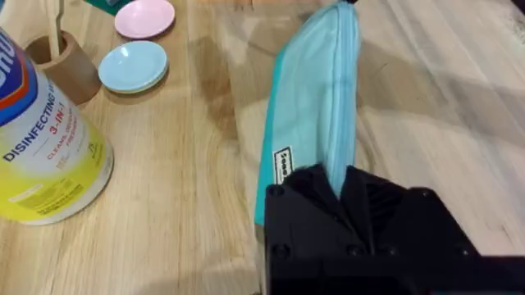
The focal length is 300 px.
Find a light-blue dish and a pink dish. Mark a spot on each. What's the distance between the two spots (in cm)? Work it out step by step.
Light-blue dish: at (132, 66), depth ≈ 35.1 cm
Pink dish: at (144, 17), depth ≈ 40.1 cm
Offset in the image plane ≈ 8.0 cm
Depth offset = 40.1 − 35.1 = 5.0 cm
Distance = √(offset in the image plane² + depth offset²) = √(8.0² + 5.0²) = 9.4 cm
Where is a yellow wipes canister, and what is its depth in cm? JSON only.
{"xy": [55, 150], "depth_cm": 22.2}
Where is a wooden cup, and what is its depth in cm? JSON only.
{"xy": [71, 70], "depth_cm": 31.0}
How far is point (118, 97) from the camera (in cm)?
34.3
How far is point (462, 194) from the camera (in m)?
0.268
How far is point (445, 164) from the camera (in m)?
0.284
